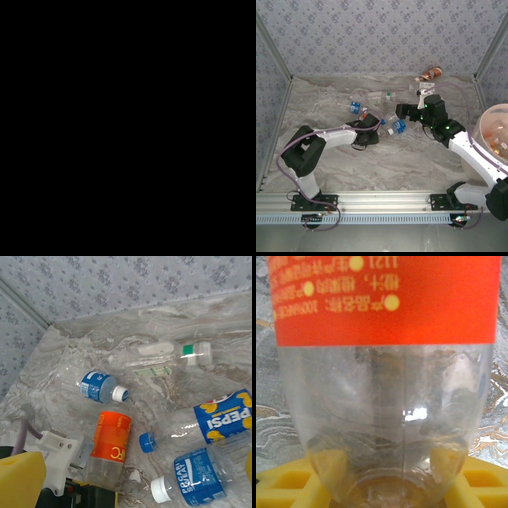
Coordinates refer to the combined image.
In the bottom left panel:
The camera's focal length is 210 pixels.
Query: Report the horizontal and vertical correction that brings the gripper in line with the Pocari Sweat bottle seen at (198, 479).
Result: 2.5 in to the right and 5.2 in down
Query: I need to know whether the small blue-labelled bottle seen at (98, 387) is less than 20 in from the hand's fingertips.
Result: Yes
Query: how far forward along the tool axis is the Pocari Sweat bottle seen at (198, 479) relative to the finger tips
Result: 3.8 in
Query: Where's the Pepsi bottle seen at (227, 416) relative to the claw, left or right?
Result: Right
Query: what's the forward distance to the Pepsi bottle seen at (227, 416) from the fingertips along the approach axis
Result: 6.0 in
